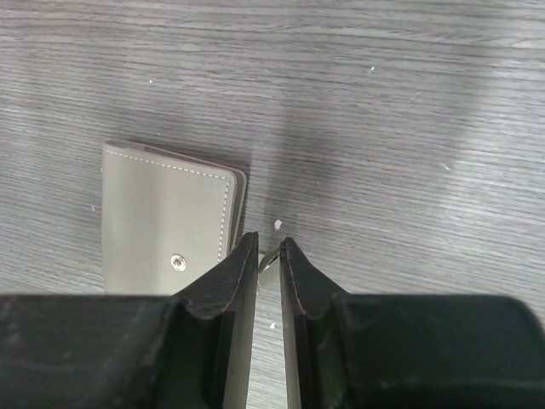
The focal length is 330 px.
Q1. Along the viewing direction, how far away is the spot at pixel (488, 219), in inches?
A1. 5.7in

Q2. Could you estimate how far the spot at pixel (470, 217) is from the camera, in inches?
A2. 5.7in

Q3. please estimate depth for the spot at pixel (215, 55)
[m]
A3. 0.154m

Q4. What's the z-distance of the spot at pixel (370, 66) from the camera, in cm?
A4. 13.9cm

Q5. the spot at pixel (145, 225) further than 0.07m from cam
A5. yep

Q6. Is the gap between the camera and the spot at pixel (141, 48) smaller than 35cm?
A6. yep

